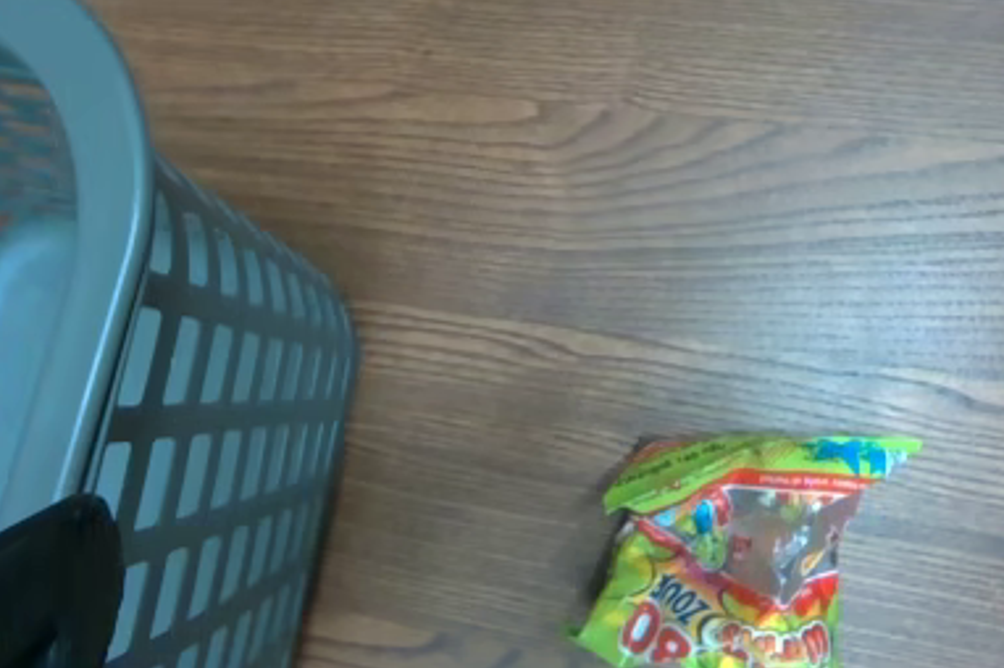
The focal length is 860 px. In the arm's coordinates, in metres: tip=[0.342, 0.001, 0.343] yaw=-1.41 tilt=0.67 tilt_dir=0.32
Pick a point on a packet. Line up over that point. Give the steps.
Packet: pixel (721, 595)
Where the gripper would land: (640, 452)
Error right in the image ≈ 0.038 m
Error up in the image ≈ -0.062 m
Image right, in the arm's axes = (cos(yaw), sin(yaw)) = (cos(-1.41), sin(-1.41)) = (0.160, -0.987)
Image up, in the arm's axes = (-sin(yaw), cos(yaw)) = (0.987, 0.160)
Move = error right * image right + error up * image up = 0.038 * (0.160, -0.987) + (-0.062) * (0.987, 0.160) = (-0.055, -0.047) m
Target = tip + move = (0.342, 0.001) + (-0.055, -0.047) = (0.287, -0.046) m
Distance to move = sqrt((-0.055)^2 + (-0.047)^2) = 0.072 m
Lined up already (within 0.02 m)? 0.072 >= 0.02, so no
